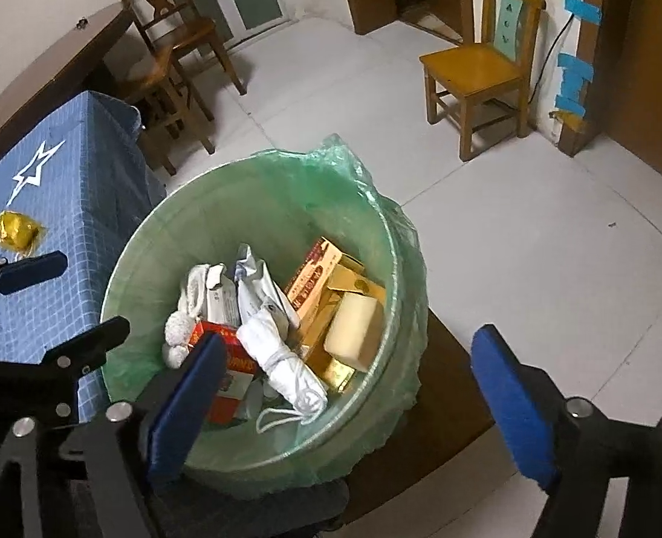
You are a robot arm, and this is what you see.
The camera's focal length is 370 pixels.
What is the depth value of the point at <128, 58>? 63.7 in
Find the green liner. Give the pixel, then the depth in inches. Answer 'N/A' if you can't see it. <402, 265>, 8.2 in
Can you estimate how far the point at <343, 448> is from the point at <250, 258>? 8.1 in
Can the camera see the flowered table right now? nope
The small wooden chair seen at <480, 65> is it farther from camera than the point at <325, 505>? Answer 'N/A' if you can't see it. yep
